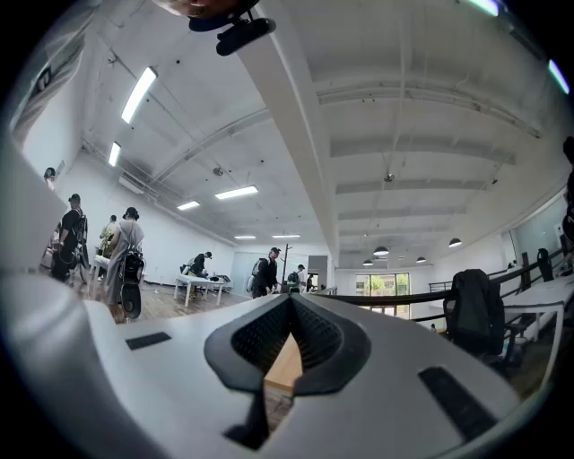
<question>how far is point (208, 307) from point (174, 182) in real life
Round it.</question>
<answer>4.0 m.</answer>
<question>How much farther from the viewer is point (251, 224) than point (220, 212)? Round it.</question>
<answer>1.0 m.</answer>
<question>Distance of point (396, 150) relative to point (220, 212)? Round it.</question>
<answer>6.0 m.</answer>
<question>Please report the distance between the lens and point (208, 307). Round it.</question>
<answer>3.0 m.</answer>
<question>Tell me the distance from the viewpoint to point (174, 182). Round it.</question>
<answer>3.5 m.</answer>
